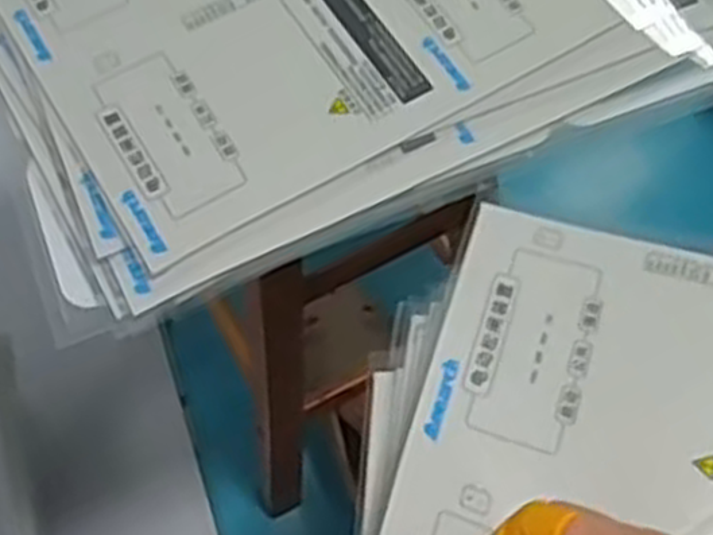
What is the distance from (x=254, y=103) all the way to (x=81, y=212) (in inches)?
4.23

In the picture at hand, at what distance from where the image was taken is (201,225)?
1.764 ft

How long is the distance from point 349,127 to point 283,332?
11.74 inches

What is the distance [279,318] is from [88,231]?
11.50 inches

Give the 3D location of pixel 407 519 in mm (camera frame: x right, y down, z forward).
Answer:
(22, 106, 457)

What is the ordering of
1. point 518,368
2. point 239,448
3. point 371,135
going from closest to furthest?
point 518,368
point 371,135
point 239,448

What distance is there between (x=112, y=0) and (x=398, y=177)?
196 mm

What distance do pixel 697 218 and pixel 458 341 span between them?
786mm

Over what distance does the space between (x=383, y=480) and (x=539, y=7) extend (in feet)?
0.931

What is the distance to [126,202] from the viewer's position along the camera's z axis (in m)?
0.542

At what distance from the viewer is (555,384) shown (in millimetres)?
498

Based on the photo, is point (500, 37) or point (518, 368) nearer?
point (518, 368)

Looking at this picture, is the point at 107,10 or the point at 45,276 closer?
the point at 45,276

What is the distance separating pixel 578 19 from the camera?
59.1 cm

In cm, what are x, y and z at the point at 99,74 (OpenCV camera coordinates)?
(-14.2, -10.7, 57.6)

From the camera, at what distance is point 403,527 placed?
454 millimetres

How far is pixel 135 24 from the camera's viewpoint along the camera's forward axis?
1.924ft

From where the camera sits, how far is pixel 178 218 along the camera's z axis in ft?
1.764

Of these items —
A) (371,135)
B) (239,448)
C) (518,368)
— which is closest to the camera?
(518,368)

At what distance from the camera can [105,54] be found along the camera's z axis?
22.83 inches

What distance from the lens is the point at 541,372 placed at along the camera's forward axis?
1.641 feet

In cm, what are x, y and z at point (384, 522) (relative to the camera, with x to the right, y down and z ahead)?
(1.2, 10.6, 45.2)
